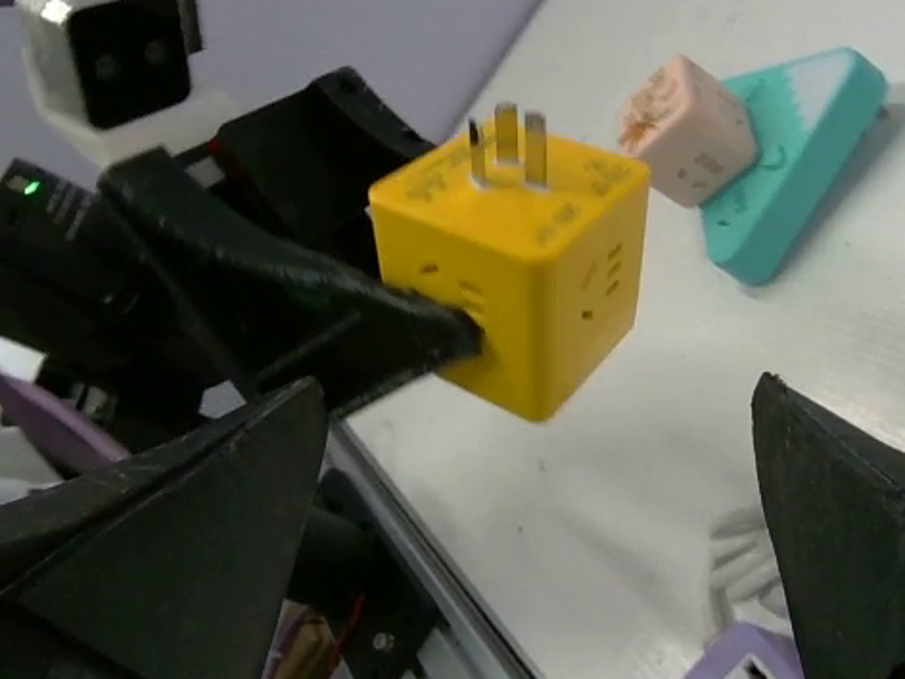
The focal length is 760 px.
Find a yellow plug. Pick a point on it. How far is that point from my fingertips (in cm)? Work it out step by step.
Where the fingertips would meet: pixel (534, 401), depth: about 14.9 cm
Yellow plug: pixel (514, 225), depth: about 19.2 cm
Forward = object depth - fingertip depth = 19.2 - 14.9 = 4.3 cm
Right of the fingertips: about -0.7 cm
Down from the fingertips: about -3.9 cm
Straight-line distance = sqrt(forward^2 + right^2 + down^2) = sqrt(4.3^2 + (-0.7)^2 + (-3.9)^2) = 5.8 cm
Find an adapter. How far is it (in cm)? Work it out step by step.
Location: (812, 108)
Opposite edges: (707, 248), (832, 50)
Size in pixels = sqrt((832 - 707)^2 + (248 - 50)^2) = 234 px
True size: about 12.6 cm
Depth = focal length * true size / size in pixels = 760 * 12.6 / 234 = 40.9 cm
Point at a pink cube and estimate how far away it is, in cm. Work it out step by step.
Location: (685, 123)
Opposite edges: (642, 89), (731, 178)
Size in pixels = sqrt((731 - 642)^2 + (178 - 89)^2) = 126 px
True size: about 7.2 cm
Depth = focal length * true size / size in pixels = 760 * 7.2 / 126 = 43.4 cm
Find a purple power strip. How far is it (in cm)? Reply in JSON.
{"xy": [758, 660], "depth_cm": 29.8}
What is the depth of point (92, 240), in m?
0.287
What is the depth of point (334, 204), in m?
0.277
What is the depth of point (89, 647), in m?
0.077
